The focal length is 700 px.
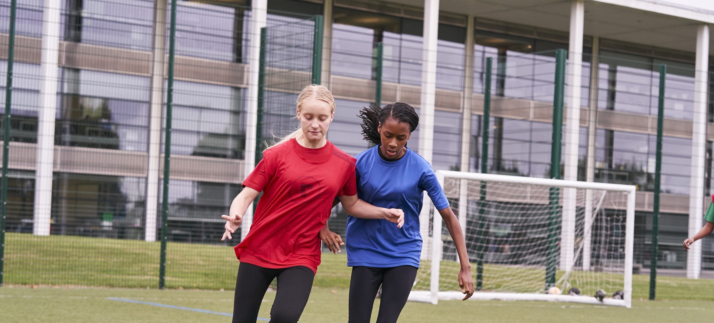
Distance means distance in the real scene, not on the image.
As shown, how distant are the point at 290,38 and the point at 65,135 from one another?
3.78 metres

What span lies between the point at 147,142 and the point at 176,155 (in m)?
1.46

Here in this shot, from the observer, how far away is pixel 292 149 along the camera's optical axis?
3750mm

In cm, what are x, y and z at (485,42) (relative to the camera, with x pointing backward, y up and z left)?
(-2638, 451, -488)

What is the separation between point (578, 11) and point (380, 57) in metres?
15.1

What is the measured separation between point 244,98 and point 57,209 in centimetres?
312

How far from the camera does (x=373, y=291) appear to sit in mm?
3992

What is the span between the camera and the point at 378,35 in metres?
24.6

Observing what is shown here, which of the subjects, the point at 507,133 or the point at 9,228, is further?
the point at 507,133

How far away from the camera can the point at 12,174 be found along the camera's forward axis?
865cm

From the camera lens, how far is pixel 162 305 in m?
7.62

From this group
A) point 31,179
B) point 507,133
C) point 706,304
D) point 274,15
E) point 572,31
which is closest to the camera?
point 31,179

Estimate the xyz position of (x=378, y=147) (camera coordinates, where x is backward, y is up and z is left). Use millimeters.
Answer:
(-4180, 86, -128)

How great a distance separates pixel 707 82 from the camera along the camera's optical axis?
12.4m

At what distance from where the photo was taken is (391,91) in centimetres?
2238

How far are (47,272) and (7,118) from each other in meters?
2.15

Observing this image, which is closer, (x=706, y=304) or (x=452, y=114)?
(x=706, y=304)

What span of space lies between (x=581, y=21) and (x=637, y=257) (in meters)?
9.71

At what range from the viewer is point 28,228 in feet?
31.0

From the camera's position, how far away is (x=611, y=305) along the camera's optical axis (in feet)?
31.8

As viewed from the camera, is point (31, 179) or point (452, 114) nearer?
point (31, 179)

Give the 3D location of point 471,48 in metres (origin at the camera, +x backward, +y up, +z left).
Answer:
(-26.00, 4.20, -4.27)

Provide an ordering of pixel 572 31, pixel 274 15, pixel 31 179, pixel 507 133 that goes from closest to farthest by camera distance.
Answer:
pixel 31 179 → pixel 274 15 → pixel 507 133 → pixel 572 31
